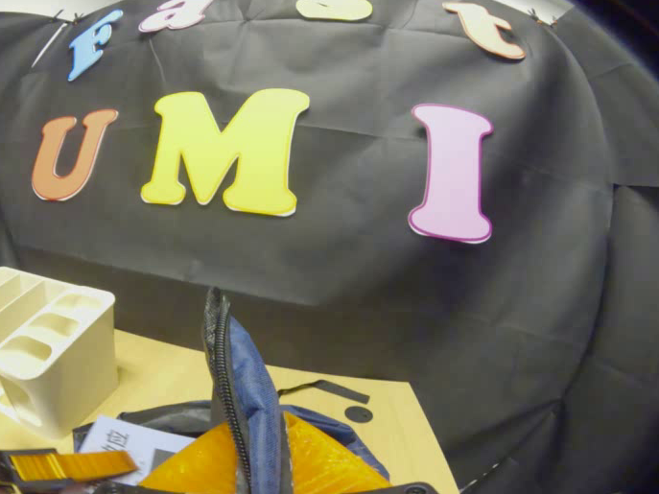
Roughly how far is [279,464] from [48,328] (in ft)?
1.471

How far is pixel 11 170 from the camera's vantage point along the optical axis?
0.606 metres

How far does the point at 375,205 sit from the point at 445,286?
0.216 m

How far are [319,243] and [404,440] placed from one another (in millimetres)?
431

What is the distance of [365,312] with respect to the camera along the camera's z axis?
597 millimetres

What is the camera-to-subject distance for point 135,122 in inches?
23.87

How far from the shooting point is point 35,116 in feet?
1.990

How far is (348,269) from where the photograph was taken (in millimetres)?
583

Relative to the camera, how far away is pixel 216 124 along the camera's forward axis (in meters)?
0.601

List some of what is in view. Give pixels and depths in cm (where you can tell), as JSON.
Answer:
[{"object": "book", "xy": [127, 439]}, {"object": "bookshelf", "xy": [35, 350], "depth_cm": 26.3}]

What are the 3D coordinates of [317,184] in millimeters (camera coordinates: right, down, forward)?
(-19, -134, 588)

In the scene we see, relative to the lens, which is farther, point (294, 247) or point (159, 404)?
point (294, 247)

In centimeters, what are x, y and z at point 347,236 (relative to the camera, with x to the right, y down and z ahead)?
(3.4, -2.3, 58.0)

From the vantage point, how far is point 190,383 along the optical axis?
490 millimetres

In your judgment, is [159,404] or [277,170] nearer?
[159,404]

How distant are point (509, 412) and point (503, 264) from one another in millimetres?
385

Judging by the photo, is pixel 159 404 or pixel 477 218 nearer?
pixel 159 404

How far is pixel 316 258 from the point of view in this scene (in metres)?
0.586
